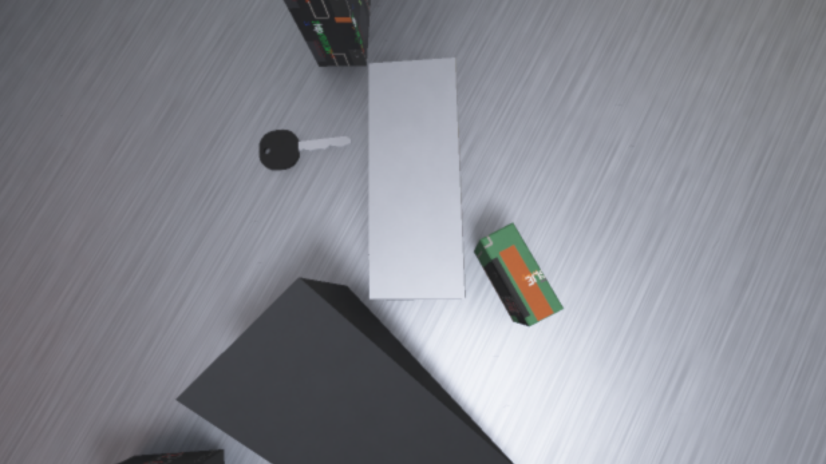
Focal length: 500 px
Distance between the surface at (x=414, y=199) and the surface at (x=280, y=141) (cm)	12.5
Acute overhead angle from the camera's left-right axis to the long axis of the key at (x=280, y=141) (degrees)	5
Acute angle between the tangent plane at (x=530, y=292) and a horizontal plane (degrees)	0
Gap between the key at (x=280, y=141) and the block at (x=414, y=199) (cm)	2.2
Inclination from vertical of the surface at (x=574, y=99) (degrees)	90
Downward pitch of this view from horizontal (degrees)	81
